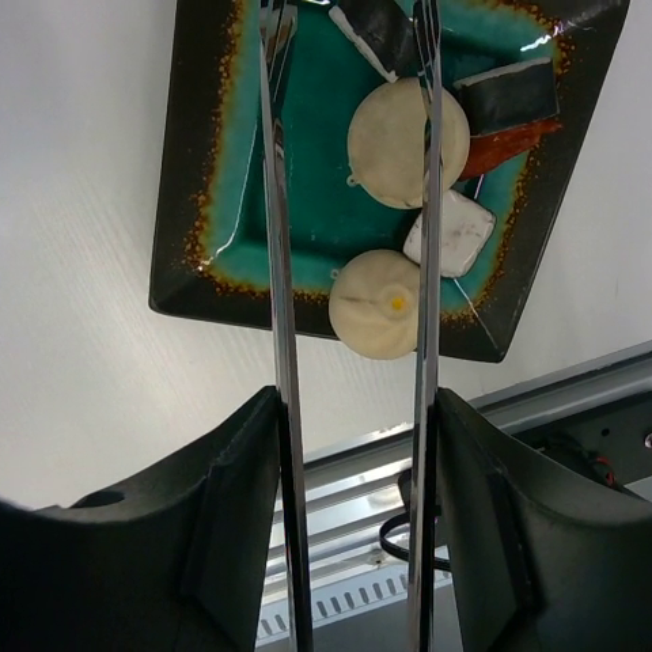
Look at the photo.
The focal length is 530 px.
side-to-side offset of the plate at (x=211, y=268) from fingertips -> left by 7.8 cm
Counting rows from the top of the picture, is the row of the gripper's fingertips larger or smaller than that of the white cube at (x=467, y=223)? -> larger
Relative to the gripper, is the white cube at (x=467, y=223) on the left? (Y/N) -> N
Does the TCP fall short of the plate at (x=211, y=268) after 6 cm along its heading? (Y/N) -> Y
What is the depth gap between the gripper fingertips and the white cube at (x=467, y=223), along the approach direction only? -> 13.9 cm
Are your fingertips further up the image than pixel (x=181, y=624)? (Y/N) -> Y
